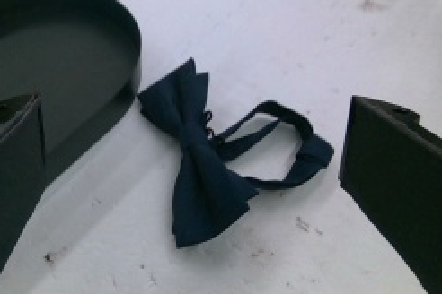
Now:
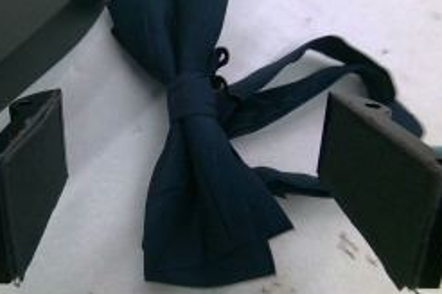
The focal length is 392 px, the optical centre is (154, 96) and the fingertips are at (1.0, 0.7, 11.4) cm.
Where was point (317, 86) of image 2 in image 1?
[265, 132]
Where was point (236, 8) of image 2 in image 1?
[214, 94]
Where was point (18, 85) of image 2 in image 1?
[82, 148]
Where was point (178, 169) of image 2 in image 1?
[190, 176]
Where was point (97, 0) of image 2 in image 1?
[131, 95]
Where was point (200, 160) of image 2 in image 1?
[203, 168]
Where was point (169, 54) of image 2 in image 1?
[178, 115]
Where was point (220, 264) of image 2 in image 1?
[217, 221]
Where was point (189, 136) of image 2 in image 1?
[194, 156]
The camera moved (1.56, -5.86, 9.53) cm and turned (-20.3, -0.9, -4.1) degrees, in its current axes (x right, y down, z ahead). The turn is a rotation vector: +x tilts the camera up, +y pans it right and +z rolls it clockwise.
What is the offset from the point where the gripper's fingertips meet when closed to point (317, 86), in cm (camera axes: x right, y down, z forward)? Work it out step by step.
Match in image 1: (265, 132)
Lens distortion: small
Corrected for the turn = (265, 132) rotated by (20.3, 0.9, 4.1) degrees = (277, -1)
Parallax in y = -1 - 86 = -87 px
Pixels from centre = -1 - 96 = -97 px
Depth = (focal length * move down - pixels from centre * move ahead) / parallax = (392 * (-5.86) - (-97) * 9.53) / (-87) = (-2297.12 - (-924.41)) / (-87) = -1372.71 / (-87) = 15.8 cm
Right of the camera = (x - centre x) * depth / focal length = (317 - 154) * 15.8 / 392 = 6.6 cm
Down from the camera = (y - centre y) * depth / focal length = (86 - 96) * 15.8 / 392 = -0.4 cm
Offset = (right, down, depth) - fingertips = (6.6, -0.4, 15.8) - (1.0, 0.7, 11.4) = (5.6, -1.1, 4.4) cm
If I closed now, would that point be between the fingertips? no
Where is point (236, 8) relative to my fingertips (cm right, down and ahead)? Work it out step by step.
Match in image 1: (214, 94)
Lens distortion: small
Corrected for the turn = (214, 94) rotated by (20.3, 0.9, 4.1) degrees = (230, -46)
Parallax in y = -46 - 8 = -54 px
Pixels from centre = -46 - 96 = -142 px
Depth = (focal length * move down - pixels from centre * move ahead) / parallax = (392 * (-5.86) - (-142) * 9.53) / (-54) = (-2297.12 - (-1353.26)) / (-54) = -943.86 / (-54) = 17.5 cm
Right of the camera = (x - centre x) * depth / focal length = (236 - 154) * 17.5 / 392 = 3.7 cm
Down from the camera = (y - centre y) * depth / focal length = (8 - 96) * 17.5 / 392 = -3.9 cm
Offset = (right, down, depth) - fingertips = (3.7, -3.9, 17.5) - (1.0, 0.7, 11.4) = (2.7, -4.6, 6.1) cm
If I closed now, would that point be between the fingertips? no
